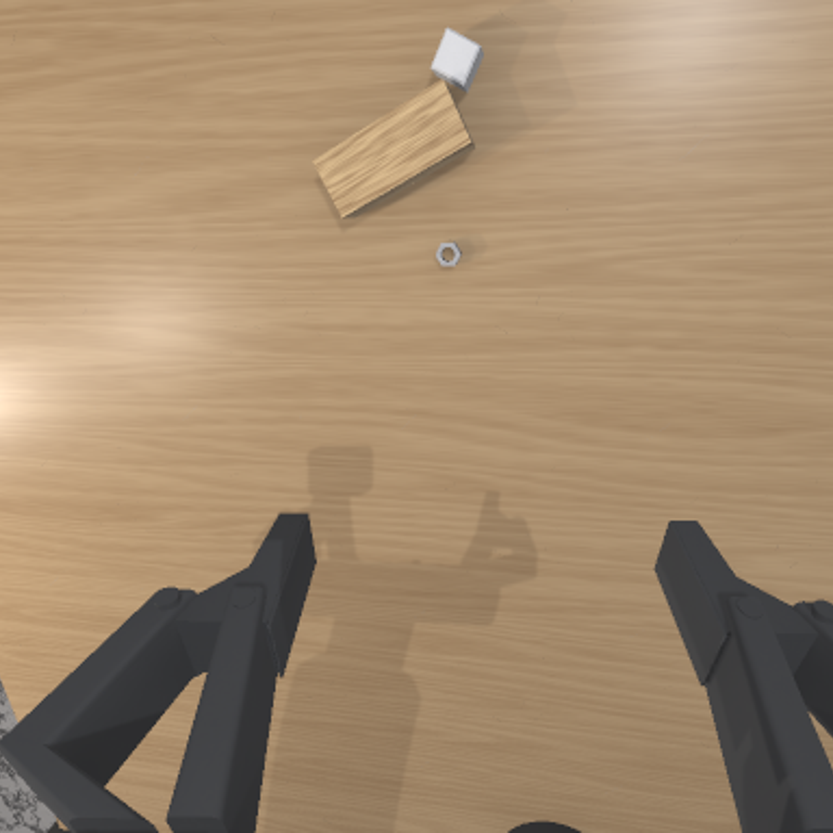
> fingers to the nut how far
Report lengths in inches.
About 8.5in
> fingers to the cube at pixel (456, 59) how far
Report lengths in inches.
About 9.7in
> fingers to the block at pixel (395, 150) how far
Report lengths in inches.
About 9.0in
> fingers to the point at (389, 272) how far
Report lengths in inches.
About 9.1in
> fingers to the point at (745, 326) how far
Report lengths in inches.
About 9.8in
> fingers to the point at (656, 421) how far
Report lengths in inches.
About 9.2in
